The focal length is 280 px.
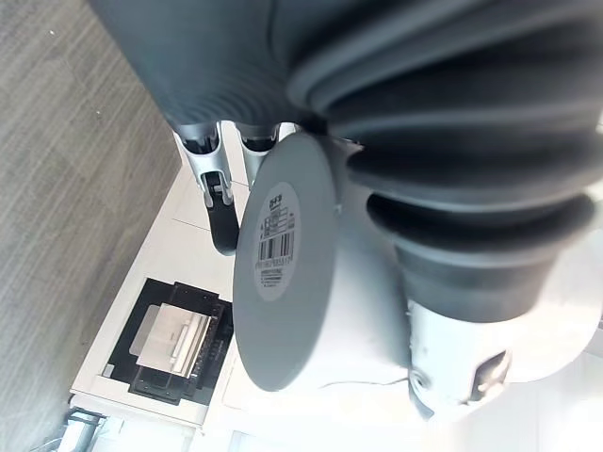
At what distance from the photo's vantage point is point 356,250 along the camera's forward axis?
0.077 meters

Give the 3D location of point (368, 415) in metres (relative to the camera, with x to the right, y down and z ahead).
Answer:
(0.020, 0.063, 0.099)

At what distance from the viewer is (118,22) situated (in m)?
0.062

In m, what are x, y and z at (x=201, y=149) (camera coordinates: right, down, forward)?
(-0.046, -0.035, 0.121)

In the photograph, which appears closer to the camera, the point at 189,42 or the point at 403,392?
the point at 189,42

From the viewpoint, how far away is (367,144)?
0.064m

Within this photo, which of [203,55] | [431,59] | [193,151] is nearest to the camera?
[431,59]

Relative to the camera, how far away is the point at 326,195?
8.1 cm

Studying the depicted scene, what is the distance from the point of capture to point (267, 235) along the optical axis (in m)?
0.105

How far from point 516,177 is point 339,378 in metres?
0.064

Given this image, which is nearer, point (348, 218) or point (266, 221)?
point (348, 218)

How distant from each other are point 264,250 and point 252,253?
12 mm

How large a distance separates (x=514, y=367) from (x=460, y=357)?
1.45 inches

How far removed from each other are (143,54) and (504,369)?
0.412 ft

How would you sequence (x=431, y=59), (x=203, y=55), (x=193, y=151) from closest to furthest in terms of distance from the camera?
(x=431, y=59), (x=203, y=55), (x=193, y=151)

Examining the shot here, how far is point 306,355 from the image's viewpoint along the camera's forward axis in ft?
0.247

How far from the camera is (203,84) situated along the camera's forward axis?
80mm

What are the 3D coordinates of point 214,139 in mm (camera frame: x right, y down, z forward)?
(-39, -38, 117)

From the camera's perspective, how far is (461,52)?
1.80 inches

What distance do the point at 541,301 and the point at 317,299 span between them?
6.5 cm

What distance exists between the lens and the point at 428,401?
0.086 m

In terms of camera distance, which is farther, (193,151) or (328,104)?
(193,151)

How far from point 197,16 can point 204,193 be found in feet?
0.305
